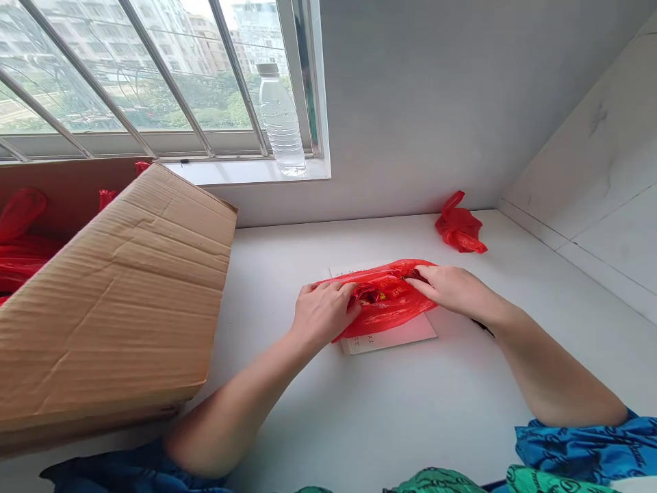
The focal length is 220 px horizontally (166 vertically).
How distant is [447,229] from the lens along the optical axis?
512mm

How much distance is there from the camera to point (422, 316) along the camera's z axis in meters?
0.368

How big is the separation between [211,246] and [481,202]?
73.3cm

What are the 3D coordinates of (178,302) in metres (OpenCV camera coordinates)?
(-0.165, 0.083, 0.264)

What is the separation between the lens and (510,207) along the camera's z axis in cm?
58.2

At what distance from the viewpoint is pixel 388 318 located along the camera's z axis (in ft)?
1.053

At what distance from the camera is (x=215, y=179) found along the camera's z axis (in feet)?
2.112

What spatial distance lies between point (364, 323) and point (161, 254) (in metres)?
0.289

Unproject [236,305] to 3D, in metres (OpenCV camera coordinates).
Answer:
(-0.219, 0.192, 0.560)

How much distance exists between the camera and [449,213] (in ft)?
1.761

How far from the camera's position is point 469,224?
52.7 cm

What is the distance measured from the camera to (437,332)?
34.6 cm

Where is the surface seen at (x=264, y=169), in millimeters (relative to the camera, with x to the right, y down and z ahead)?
(-173, -280, 623)

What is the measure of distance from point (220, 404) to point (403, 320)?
0.248 metres

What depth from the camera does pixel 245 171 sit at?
62.9 cm

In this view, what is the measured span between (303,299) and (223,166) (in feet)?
1.736
